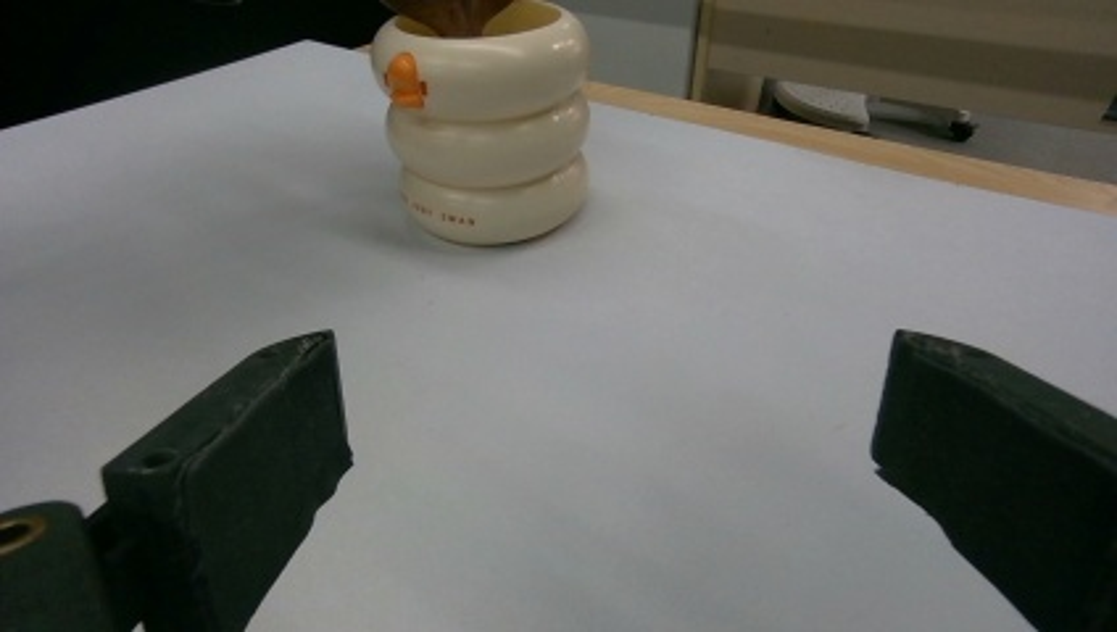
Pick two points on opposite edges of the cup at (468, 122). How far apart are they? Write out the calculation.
Actual span ≈ 9.5 cm
Opposite edges: (388, 122), (588, 122)
Span in the image = 588 − 388 = 200 px
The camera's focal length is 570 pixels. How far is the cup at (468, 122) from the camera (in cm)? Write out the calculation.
Depth = focal length × actual span ÷ span in the image = 570 × 9.5 ÷ 200 = 27.1 cm
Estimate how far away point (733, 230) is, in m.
0.303
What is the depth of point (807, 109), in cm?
175.0
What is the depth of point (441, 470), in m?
0.193
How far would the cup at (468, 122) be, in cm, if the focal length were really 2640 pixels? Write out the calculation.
Depth = focal length × actual span ÷ span in the image = 2640 × 9.5 ÷ 200 = 125.4 cm
